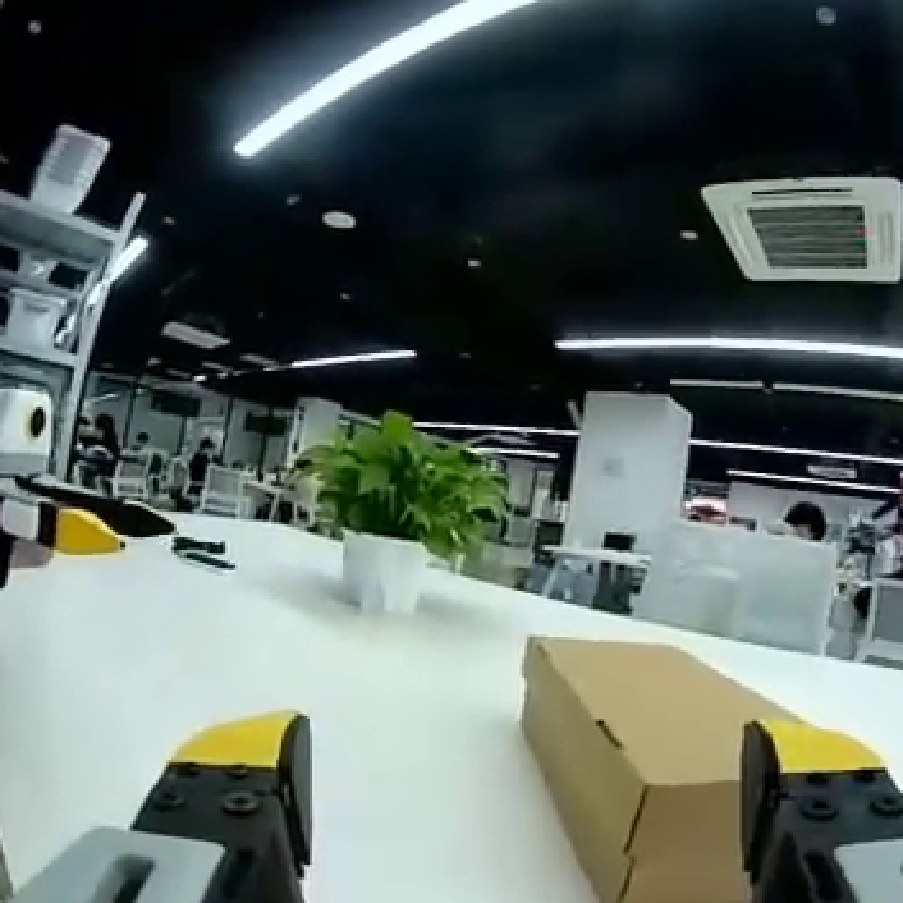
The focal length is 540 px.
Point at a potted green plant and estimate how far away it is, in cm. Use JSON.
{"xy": [400, 492], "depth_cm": 82.8}
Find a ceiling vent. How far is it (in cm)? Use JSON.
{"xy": [832, 228], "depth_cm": 199.1}
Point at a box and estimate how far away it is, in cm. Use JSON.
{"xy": [633, 727], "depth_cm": 27.7}
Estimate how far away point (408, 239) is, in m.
3.34
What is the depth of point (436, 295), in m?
4.10
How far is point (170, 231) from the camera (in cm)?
332.9
